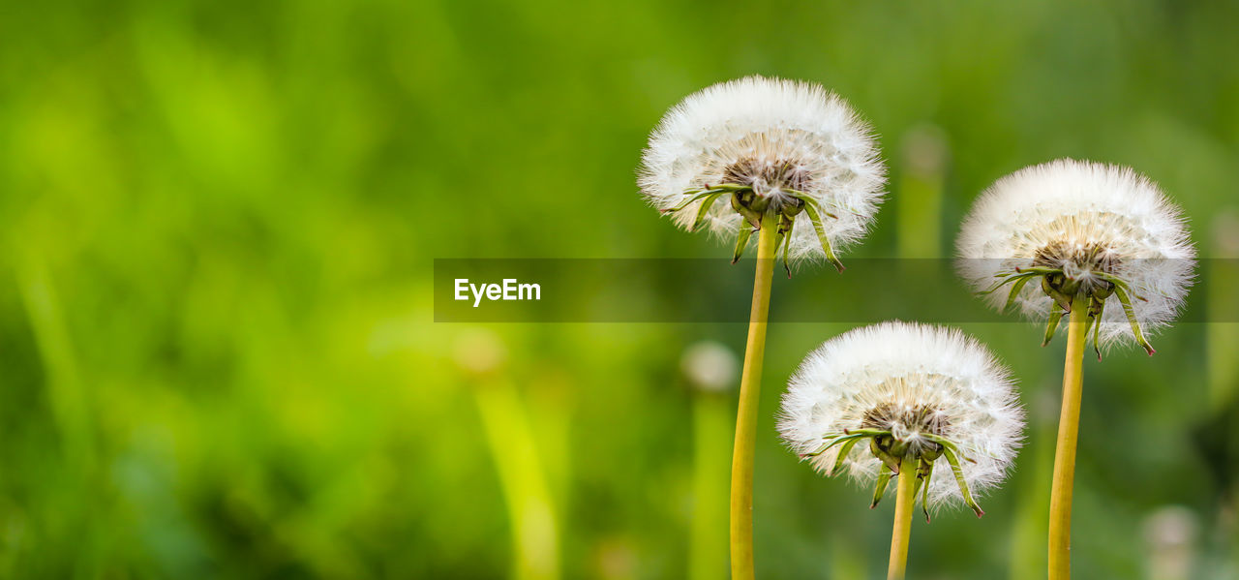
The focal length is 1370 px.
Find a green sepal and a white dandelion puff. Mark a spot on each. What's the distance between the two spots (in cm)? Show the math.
Green sepal: at (822, 231), depth ~ 24.0 cm
White dandelion puff: at (767, 164), depth ~ 24.6 cm
Difference across the image ~ 1.5 cm
Depth difference = 24.6 - 24.0 = 0.6 cm
Straight-line distance = sqrt(difference across the image**2 + depth difference**2) = sqrt(1.5**2 + 0.6**2) = 1.6 cm
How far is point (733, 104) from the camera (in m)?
0.251
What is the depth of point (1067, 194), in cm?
24.4
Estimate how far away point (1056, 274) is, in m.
0.238
